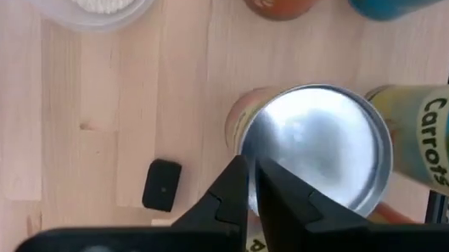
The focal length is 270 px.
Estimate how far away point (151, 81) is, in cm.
34.3
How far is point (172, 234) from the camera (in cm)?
3.2
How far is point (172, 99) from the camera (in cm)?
34.8
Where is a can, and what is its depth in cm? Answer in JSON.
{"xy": [441, 116], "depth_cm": 13.8}
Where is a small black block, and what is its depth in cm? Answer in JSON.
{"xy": [164, 170], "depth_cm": 34.0}
